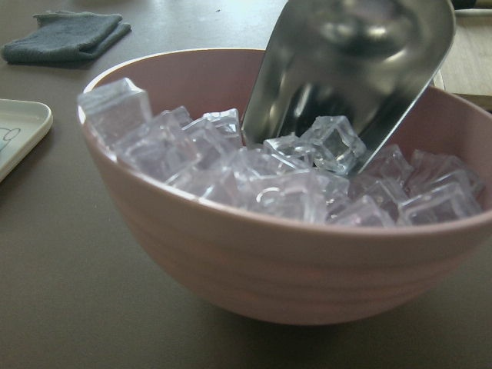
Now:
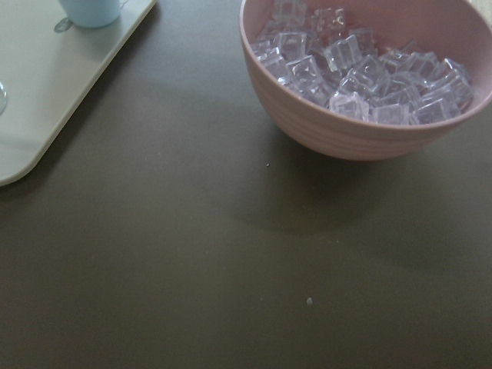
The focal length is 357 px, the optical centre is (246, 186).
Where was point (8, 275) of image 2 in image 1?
out of view
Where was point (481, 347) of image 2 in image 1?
out of view
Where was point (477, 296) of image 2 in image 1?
out of view
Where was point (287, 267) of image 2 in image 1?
out of view
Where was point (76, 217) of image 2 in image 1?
out of view
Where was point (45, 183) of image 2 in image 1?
out of view
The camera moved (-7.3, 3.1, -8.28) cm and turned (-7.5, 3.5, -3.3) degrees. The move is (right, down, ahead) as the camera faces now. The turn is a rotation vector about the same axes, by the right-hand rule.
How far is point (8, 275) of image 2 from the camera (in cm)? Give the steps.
Match in image 1: out of view, so can't triangulate
Estimated depth ≈ 26.7 cm
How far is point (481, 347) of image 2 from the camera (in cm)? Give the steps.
Match in image 1: out of view, so can't triangulate
Estimated depth ≈ 24.1 cm
